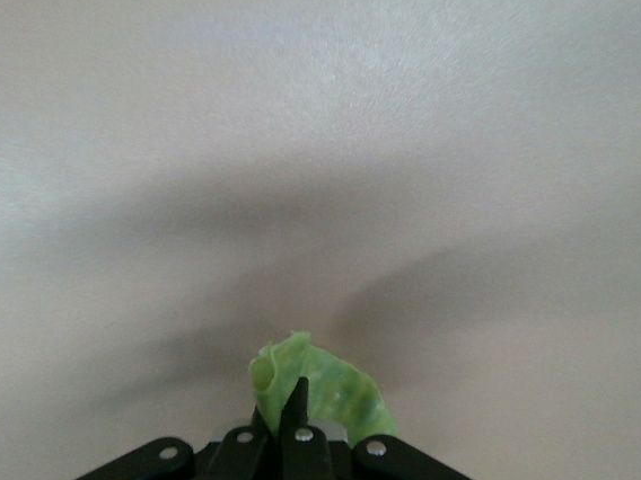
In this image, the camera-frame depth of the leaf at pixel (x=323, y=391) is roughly 6.2 inches.
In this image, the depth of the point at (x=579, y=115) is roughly 6.8 inches.
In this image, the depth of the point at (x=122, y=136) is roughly 7.0 inches.
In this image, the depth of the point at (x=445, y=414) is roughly 8.3 inches.
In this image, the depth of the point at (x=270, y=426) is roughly 5.0 inches.
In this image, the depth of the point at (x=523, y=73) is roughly 6.7 inches.
